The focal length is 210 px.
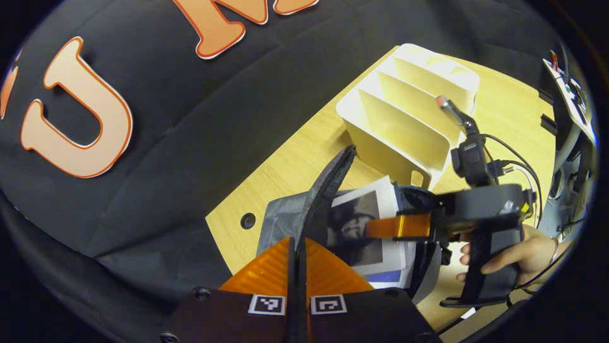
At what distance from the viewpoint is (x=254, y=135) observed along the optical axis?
565mm

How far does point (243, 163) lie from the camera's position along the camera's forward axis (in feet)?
2.00

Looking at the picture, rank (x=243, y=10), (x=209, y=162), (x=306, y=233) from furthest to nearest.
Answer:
1. (x=209, y=162)
2. (x=243, y=10)
3. (x=306, y=233)

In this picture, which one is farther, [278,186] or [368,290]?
[278,186]

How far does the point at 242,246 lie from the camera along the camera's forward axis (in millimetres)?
535

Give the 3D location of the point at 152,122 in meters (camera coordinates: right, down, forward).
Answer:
(-0.319, -0.113, 0.325)

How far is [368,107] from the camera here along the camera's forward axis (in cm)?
43.6

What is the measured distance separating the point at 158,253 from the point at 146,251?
0.05 m

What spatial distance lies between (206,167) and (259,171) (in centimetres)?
19.3

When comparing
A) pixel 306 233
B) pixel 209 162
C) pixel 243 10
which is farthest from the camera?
pixel 209 162

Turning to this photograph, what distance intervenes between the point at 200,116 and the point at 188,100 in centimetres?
5.6

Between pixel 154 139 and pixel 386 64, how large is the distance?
0.59 m

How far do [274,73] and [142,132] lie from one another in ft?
1.20

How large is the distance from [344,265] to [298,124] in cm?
61.2

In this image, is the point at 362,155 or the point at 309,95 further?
the point at 309,95

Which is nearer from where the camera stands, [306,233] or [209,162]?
[306,233]

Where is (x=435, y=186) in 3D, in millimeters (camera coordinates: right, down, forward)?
(304, 43, 396)

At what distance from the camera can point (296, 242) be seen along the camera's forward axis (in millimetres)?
130

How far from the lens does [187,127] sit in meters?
0.40

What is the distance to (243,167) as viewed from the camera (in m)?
0.61

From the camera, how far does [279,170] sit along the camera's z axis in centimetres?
63.4

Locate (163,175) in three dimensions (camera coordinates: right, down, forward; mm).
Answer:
(-356, 19, 424)

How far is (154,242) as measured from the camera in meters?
0.52
